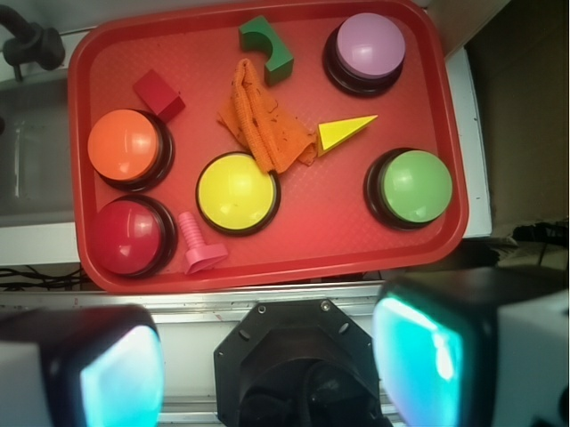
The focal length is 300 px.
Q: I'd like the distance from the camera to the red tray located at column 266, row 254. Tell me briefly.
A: About 30.8 centimetres from the camera.
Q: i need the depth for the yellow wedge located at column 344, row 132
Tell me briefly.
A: Maybe 28.3 centimetres.
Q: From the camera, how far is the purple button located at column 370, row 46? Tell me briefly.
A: The depth is 28.4 centimetres.
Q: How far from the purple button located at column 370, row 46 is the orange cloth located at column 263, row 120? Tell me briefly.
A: Around 13.6 centimetres.
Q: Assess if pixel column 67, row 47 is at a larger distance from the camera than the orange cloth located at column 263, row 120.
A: yes
